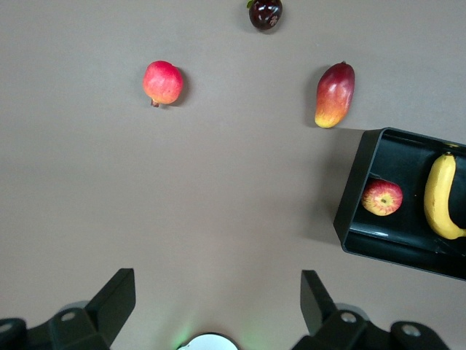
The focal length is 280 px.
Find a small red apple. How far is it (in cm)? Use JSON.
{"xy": [382, 196], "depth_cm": 54.2}
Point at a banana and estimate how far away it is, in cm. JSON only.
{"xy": [435, 195], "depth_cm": 56.5}
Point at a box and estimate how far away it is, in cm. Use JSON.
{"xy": [397, 156], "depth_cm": 59.0}
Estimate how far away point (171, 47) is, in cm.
57.2
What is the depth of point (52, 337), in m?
0.10
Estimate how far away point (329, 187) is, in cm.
61.4
